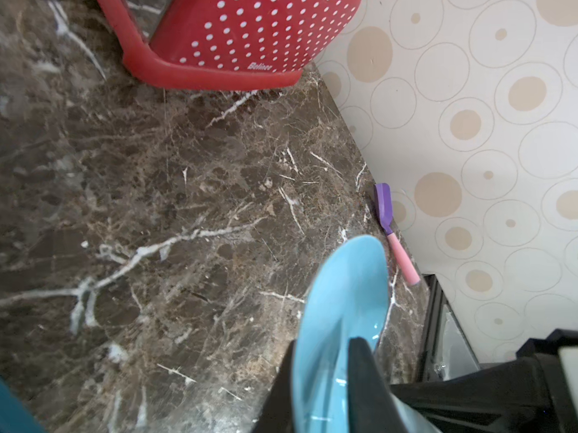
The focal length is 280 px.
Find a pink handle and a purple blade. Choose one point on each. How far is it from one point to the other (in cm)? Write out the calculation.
Pink handle: at (404, 261), depth ≈ 56.1 cm
Purple blade: at (382, 188), depth ≈ 59.1 cm
Offset across the image ≈ 14.2 cm
Depth offset = 59.1 - 56.1 = 3.0 cm
Total distance = sqrt(offset across the image^2 + depth offset^2) = sqrt(14.2^2 + 3.0^2) = 14.5 cm
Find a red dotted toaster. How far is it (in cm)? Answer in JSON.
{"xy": [265, 1], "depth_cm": 25.8}
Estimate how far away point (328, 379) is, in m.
0.10
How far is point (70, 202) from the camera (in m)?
0.21
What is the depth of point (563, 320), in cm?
62.9
